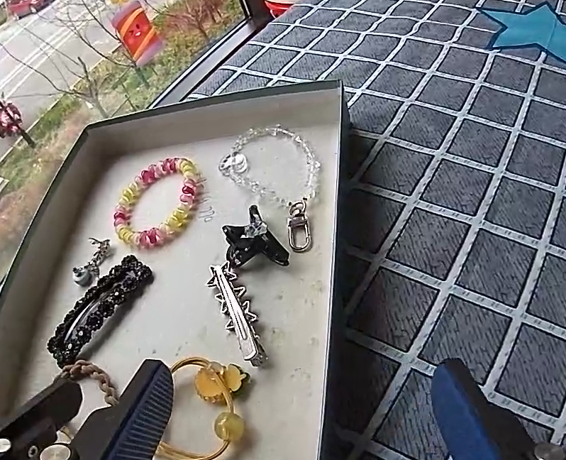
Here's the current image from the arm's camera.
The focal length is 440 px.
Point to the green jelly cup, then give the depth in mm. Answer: I can't tell, because I don't see any green jelly cup.
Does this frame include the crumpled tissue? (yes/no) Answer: no
